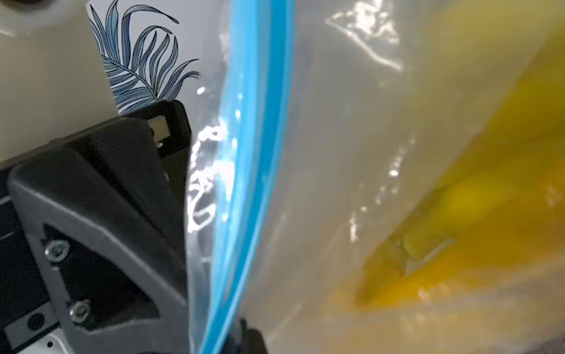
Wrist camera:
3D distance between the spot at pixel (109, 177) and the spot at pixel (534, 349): 203 mm
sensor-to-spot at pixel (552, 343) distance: 208 mm
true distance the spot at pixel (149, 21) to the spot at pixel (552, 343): 694 mm
